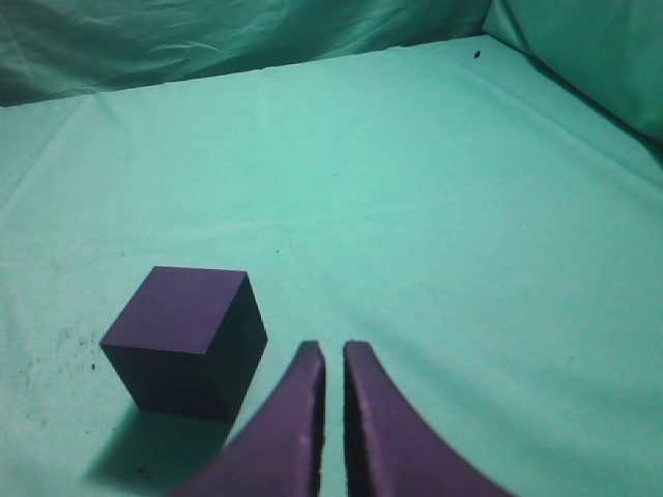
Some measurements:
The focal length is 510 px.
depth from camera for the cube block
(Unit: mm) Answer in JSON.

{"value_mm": 227}

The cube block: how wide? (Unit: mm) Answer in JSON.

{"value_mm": 82}

